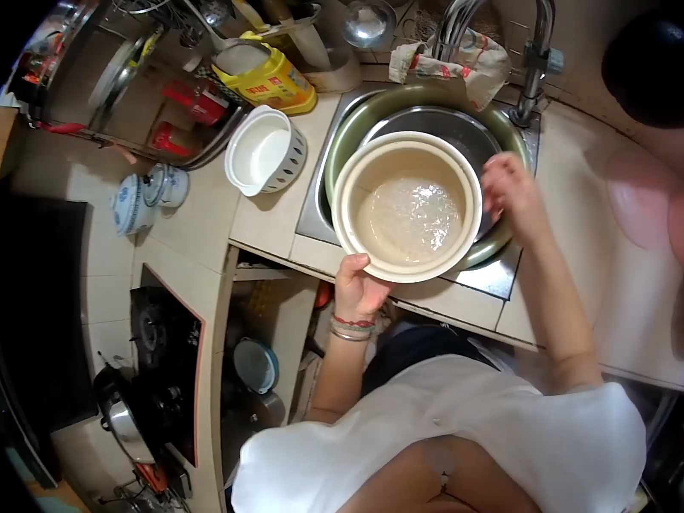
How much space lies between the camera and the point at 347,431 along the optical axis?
0.217 meters

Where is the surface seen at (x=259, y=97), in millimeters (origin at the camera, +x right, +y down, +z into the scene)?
(-181, -343, 469)

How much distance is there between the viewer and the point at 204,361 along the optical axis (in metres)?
0.630

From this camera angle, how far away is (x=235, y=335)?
1331 mm

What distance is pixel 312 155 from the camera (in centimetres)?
51.8

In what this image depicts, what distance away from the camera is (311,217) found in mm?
523

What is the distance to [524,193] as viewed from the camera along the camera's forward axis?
22.2cm

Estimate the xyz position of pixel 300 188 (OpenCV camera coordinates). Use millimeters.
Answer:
(-86, -141, 525)

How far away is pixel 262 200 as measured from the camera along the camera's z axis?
0.566m

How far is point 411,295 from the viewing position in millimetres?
430

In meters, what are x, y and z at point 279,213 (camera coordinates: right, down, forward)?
(-0.133, -0.092, 0.540)

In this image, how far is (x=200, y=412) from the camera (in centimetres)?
65.1

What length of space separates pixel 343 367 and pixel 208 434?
70.0 centimetres

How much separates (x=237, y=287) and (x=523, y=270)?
123.6 centimetres

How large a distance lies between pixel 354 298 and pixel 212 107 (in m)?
0.653
